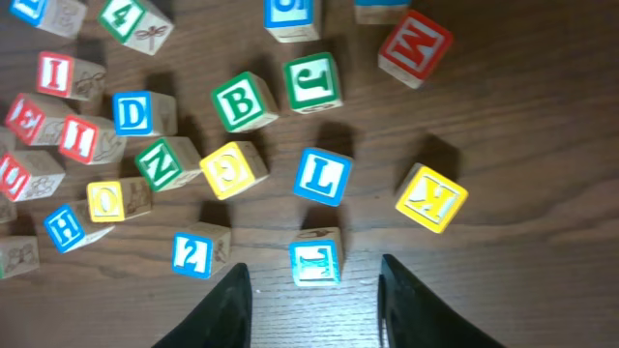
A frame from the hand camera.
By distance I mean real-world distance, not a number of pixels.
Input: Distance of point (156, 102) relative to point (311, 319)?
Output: 7.7 inches
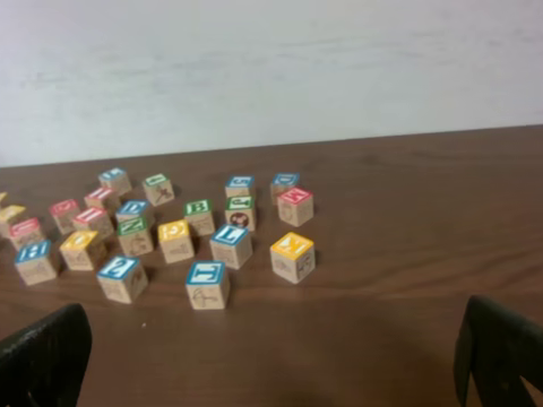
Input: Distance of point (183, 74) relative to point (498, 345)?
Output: 22.5 inches
